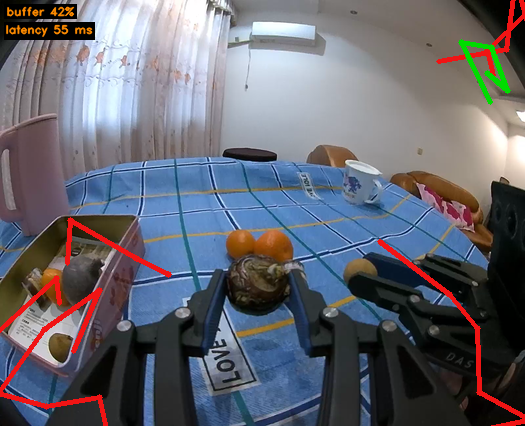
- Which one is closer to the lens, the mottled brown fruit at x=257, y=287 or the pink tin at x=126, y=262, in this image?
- The mottled brown fruit.
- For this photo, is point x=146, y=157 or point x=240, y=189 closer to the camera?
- Point x=240, y=189.
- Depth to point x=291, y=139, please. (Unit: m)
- 2.39 m.
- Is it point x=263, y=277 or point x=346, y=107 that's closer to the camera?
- Point x=263, y=277.
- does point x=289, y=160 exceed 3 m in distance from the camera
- No.
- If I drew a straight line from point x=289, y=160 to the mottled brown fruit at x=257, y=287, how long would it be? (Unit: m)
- 2.58 m.
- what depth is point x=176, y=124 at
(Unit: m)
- 1.50 m.
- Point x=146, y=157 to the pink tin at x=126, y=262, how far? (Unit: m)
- 1.33 m.
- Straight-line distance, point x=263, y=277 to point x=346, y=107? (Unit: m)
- 2.74 m.
